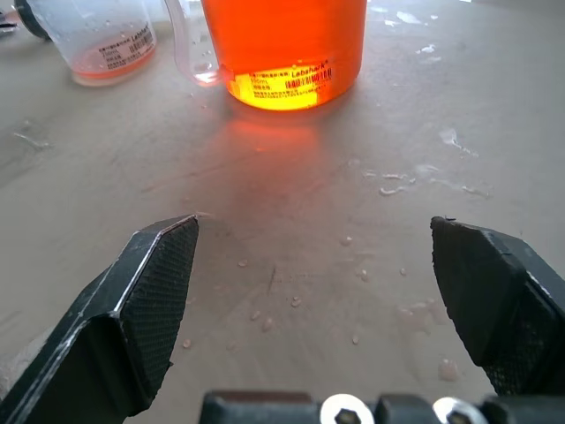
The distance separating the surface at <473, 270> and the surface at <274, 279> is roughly 3.0 inches.
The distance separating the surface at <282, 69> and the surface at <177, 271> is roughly 4.9 inches.
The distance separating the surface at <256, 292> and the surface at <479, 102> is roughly 5.9 inches.
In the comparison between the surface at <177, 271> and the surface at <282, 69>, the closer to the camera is the surface at <177, 271>.
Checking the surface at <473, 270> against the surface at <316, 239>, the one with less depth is the surface at <473, 270>.
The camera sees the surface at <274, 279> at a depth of 5.4 inches.
